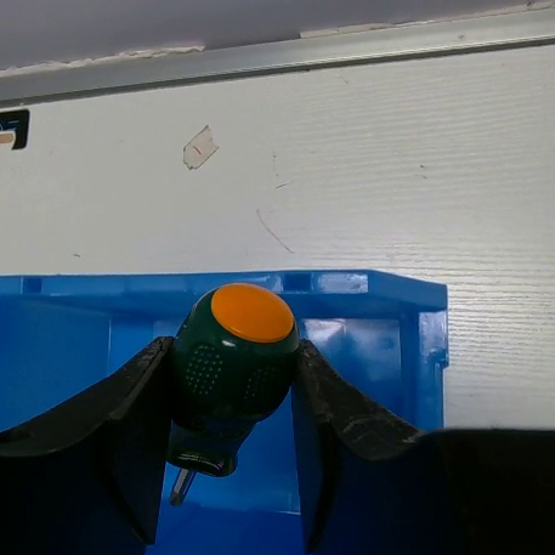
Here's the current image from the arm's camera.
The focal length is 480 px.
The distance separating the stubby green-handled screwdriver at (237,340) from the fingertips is 2.9 cm.
